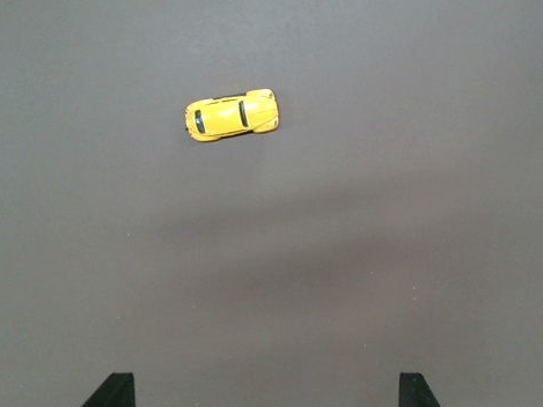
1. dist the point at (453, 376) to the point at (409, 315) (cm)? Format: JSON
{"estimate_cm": 11.8}
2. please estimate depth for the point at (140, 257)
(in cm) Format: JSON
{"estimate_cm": 57.8}
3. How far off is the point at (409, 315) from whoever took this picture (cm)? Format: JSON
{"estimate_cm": 58.6}
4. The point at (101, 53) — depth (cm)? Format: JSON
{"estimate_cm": 52.0}
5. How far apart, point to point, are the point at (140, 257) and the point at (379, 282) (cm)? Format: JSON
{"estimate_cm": 30.8}
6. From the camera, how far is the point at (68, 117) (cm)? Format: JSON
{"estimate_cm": 53.9}
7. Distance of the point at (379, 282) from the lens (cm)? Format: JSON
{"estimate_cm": 57.6}
